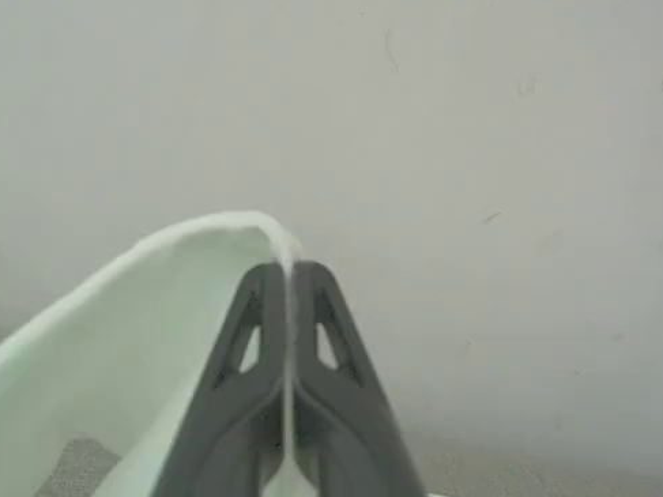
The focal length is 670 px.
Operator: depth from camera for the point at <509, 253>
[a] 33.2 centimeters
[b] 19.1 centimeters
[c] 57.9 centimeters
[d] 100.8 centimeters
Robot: c
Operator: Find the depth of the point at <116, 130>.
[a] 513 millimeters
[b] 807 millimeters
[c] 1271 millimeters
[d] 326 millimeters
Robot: a
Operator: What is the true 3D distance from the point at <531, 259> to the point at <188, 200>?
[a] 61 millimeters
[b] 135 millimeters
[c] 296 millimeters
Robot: c
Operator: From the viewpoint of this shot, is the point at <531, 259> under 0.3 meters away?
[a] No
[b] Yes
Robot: a
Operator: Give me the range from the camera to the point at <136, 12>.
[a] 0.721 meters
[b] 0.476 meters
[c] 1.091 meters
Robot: b
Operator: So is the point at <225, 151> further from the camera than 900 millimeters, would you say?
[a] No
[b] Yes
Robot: a
